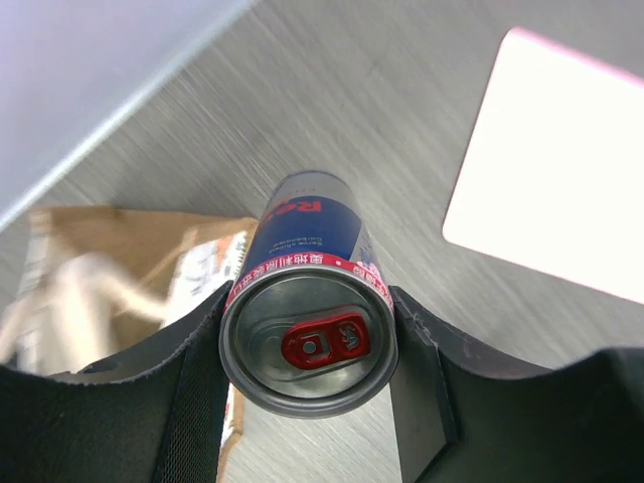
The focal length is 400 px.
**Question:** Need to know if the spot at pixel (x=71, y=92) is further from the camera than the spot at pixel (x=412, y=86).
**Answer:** No

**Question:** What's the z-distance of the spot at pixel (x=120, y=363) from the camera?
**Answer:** Roughly 0.076 m

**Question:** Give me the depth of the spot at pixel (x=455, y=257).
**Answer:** Roughly 0.406 m

